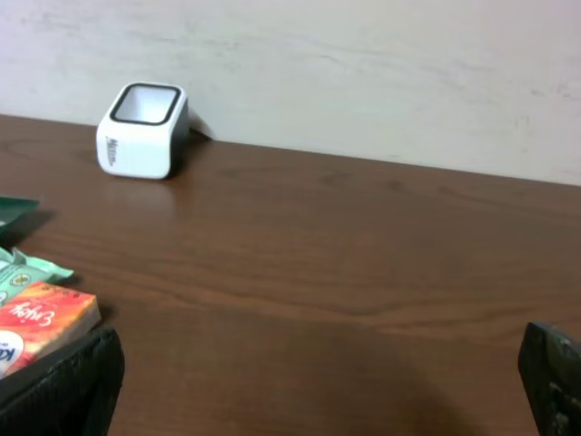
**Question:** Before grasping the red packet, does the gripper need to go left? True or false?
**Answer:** true

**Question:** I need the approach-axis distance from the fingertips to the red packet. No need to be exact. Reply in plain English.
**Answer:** Approx. 5 inches.

